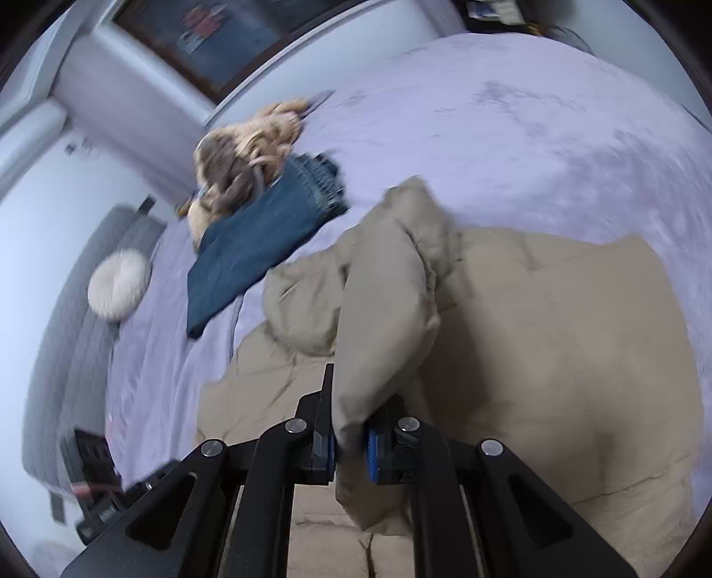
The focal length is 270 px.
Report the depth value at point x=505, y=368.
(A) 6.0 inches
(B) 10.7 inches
A
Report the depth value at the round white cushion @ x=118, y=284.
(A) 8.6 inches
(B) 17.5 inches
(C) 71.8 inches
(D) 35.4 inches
D
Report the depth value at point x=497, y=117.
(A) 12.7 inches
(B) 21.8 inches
A
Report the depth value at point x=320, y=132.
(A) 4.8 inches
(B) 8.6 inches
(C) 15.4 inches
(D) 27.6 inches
D
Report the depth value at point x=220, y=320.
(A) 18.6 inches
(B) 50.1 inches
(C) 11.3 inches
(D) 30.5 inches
A
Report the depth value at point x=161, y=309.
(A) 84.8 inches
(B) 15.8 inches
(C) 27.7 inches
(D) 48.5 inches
C
